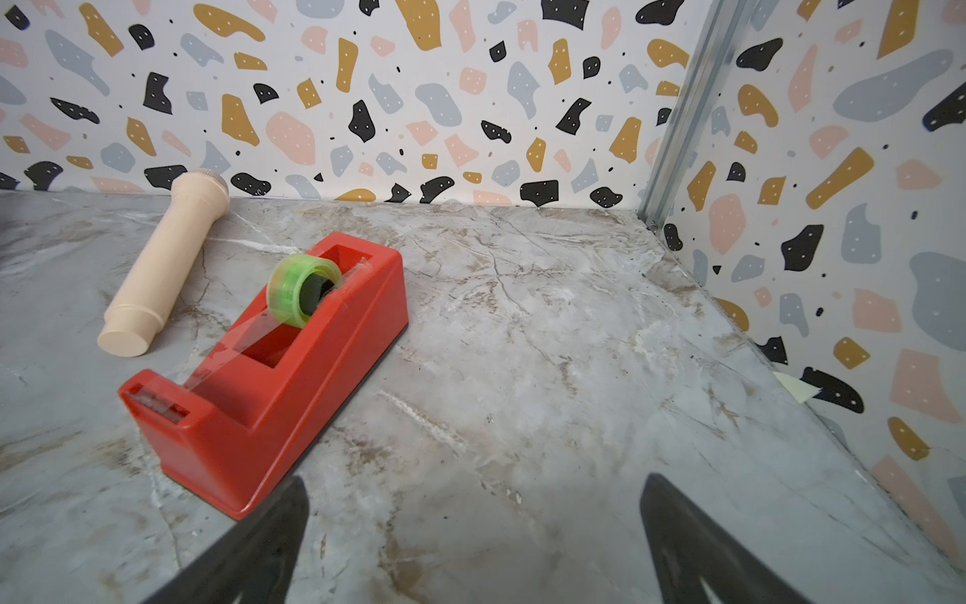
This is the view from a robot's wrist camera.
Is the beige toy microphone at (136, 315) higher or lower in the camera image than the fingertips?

Higher.

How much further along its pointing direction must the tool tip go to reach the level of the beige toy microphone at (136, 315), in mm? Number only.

142

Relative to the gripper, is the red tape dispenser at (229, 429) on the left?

Yes.

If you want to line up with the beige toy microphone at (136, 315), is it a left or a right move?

left

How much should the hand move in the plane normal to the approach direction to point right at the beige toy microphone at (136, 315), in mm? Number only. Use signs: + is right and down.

-229, 25

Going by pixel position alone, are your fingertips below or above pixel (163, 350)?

Below.

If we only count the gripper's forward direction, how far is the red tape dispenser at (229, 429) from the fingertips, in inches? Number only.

1.8

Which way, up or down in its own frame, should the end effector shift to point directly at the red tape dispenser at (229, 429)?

down

